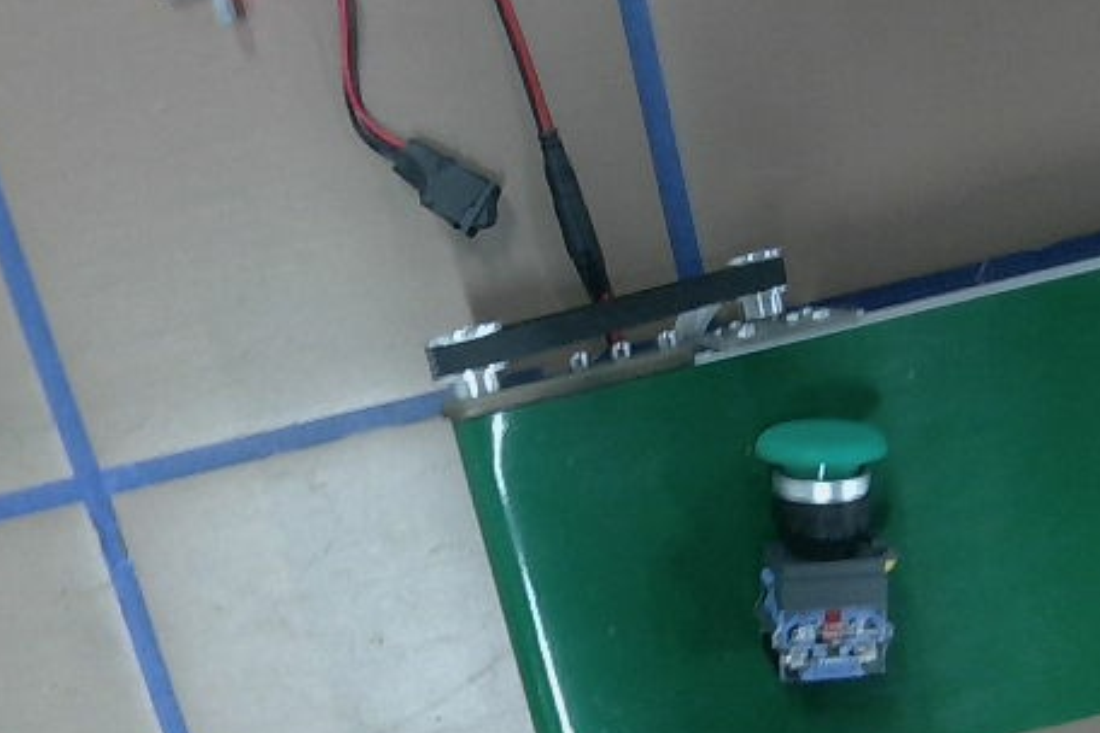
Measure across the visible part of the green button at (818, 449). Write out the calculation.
Real span ≈ 4.0 cm
Endpoints: (756, 449), (886, 449)
Span in the image = 886 - 756 = 130 px
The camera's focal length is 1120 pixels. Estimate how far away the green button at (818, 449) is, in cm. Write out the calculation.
Distance = focal length × real span / span in the image = 1120 × 4.0 / 130 = 34.5 cm
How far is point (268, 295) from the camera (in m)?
0.409
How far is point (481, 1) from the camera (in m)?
0.391
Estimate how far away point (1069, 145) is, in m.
0.408
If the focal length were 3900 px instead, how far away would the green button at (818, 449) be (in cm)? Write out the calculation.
Distance = focal length × real span / span in the image = 3900 × 4.0 / 130 = 120.0 cm
